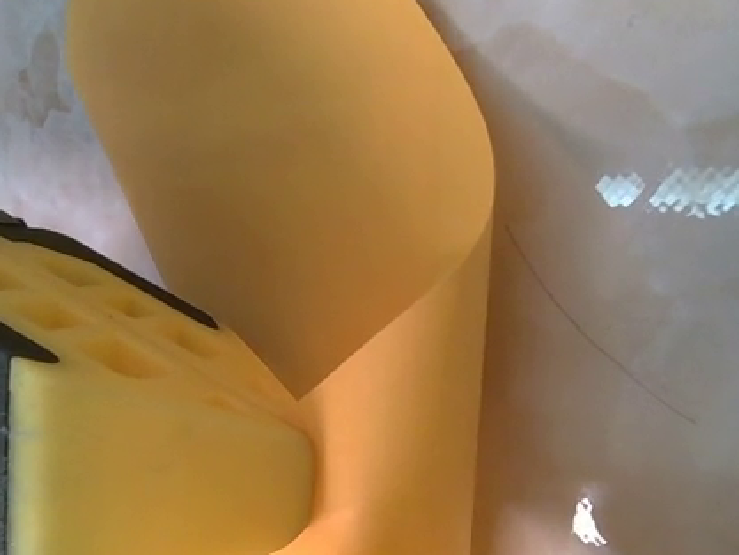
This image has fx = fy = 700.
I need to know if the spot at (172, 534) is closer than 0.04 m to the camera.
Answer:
no
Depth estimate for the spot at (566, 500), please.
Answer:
I'd say 99 mm.
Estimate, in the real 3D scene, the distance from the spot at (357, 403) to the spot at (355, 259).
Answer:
Around 28 mm.
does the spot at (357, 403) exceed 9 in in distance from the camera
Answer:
no
